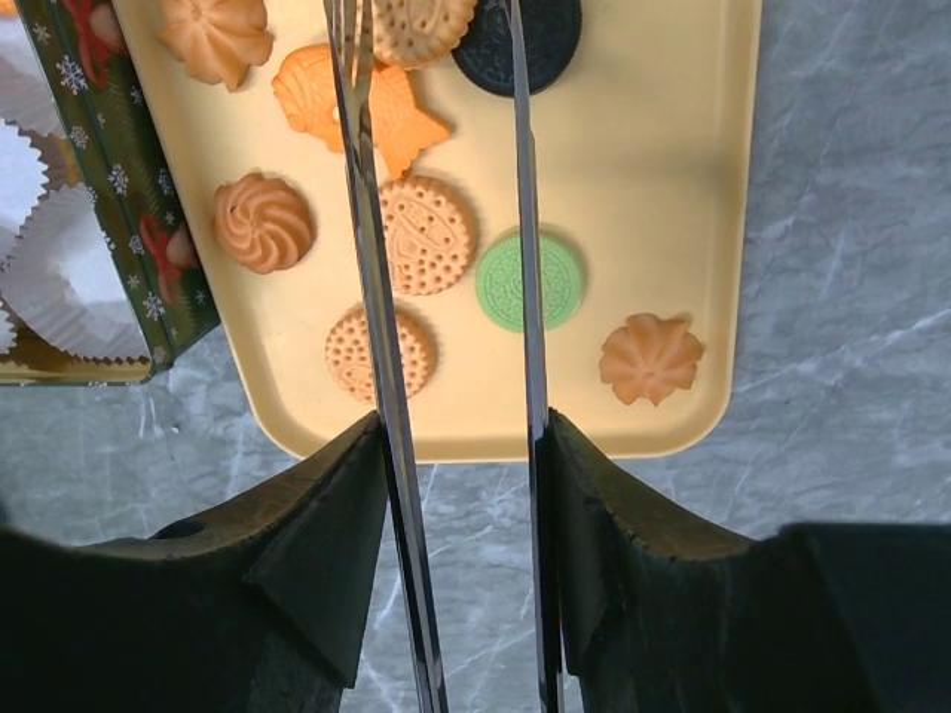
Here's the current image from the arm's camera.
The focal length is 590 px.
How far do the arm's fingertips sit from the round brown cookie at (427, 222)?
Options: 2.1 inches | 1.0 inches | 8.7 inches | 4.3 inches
4.3 inches

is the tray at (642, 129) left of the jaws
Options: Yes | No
No

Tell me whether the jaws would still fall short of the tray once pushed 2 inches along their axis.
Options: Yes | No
Yes

